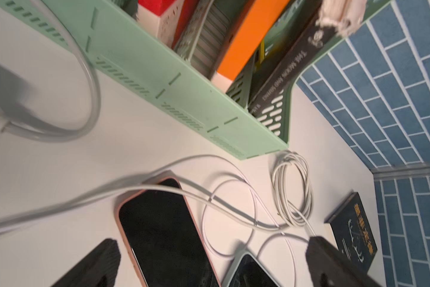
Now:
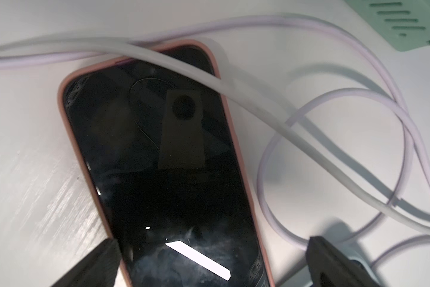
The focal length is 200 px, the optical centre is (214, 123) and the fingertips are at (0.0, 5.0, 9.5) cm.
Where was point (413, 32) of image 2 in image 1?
[241, 155]
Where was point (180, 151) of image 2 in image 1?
[170, 226]
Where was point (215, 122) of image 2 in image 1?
[182, 207]
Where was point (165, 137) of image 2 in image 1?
[161, 219]
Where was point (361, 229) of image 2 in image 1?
[248, 241]
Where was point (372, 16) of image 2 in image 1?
[227, 151]
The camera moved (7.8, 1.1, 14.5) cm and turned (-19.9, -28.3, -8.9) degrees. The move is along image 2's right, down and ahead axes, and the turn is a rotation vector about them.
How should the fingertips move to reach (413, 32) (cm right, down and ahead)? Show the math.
Same point in image 1: (241, 155)
Lens distortion: small, but non-square pixels can throw off triangulation
Estimated depth ≈ 10.2 cm
Right of the camera ≈ 10.2 cm
Down from the camera ≈ -4.4 cm
From the fingertips = (right, down, depth) - fingertips = (10.2, -4.4, 10.2) - (0.0, 5.0, 9.5) = (10.2, -9.4, 0.7) cm
Between the fingers? no
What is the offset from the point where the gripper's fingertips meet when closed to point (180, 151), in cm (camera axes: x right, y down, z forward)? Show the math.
Same point in image 1: (170, 226)
Lens distortion: small
With the camera's turn undone = (170, 226) rotated by (19.9, 28.3, 8.9) degrees = (262, 148)
Disparity in x = 262 - 180 = 82 px
Pixels from centre = 262 - 214 = 48 px
Depth = (focal length * move right - pixels from centre * move ahead) / disparity = (200 * 7.8 - 48 * 14.5) / 82 = (1560 - 696) / 82 = 864 / 82 = 10.5 cm
Right of the camera = (x - centre x) * depth / focal length = (180 - 214) * 10.5 / 200 = -1.8 cm
Down from the camera = (y - centre y) * depth / focal length = (151 - 123) * 10.5 / 200 = 1.5 cm
From the fingertips = (right, down, depth) - fingertips = (-1.8, 1.5, 10.5) - (0.0, 5.0, 9.5) = (-1.8, -3.5, 1.0) cm
Between the fingers? no
